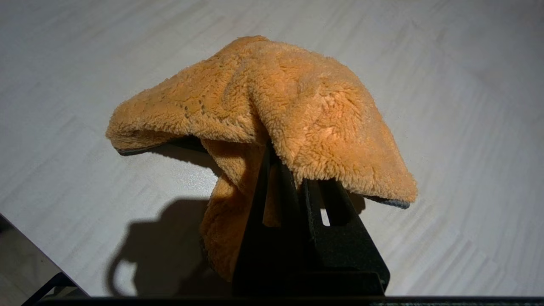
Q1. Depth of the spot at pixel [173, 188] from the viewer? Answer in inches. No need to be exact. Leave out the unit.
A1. 8

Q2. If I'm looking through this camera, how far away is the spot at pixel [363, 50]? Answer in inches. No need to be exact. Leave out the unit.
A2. 10

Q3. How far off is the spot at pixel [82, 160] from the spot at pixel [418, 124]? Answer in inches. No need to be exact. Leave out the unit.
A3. 10

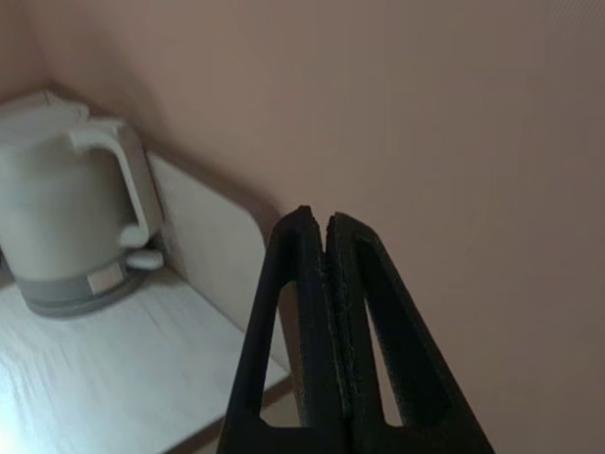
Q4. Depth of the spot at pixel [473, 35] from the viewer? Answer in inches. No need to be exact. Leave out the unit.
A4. 11

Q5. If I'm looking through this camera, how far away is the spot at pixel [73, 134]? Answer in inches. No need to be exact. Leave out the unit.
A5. 23

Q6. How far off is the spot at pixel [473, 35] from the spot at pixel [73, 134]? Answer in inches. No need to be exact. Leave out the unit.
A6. 16

